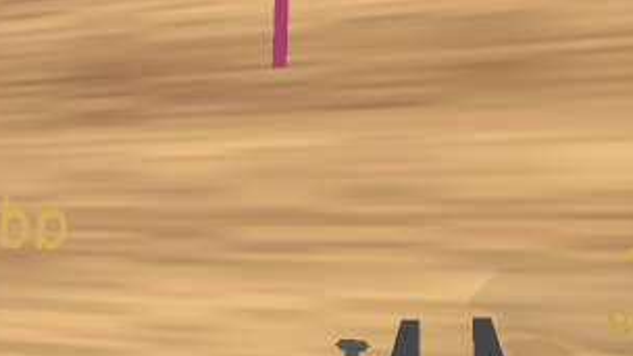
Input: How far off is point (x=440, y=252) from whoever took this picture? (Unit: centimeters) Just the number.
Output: 12.6
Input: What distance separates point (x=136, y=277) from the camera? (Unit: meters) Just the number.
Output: 0.155
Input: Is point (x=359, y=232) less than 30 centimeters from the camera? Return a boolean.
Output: True
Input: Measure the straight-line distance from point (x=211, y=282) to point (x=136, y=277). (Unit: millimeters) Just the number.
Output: 17
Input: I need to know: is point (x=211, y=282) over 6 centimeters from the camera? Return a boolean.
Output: True
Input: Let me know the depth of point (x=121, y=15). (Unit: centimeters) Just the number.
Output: 16.2
